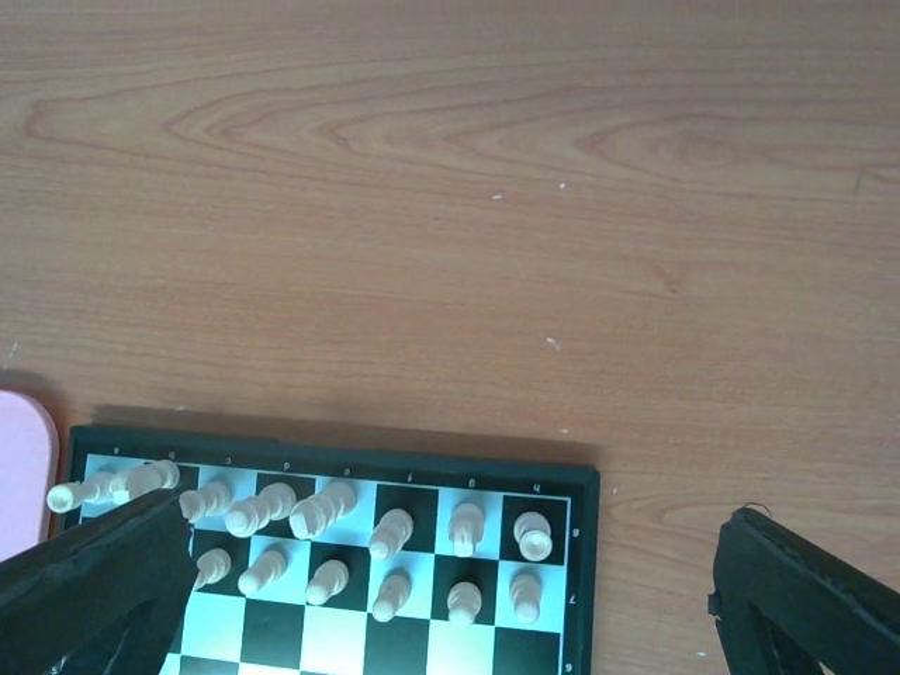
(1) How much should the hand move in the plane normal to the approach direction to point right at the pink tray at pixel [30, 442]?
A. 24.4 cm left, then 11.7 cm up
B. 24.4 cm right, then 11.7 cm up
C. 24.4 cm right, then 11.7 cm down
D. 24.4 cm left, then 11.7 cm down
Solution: D
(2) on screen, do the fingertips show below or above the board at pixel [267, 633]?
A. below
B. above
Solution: B
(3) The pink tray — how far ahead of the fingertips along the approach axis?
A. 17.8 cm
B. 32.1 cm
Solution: A
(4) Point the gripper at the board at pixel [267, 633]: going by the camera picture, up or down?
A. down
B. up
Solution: A
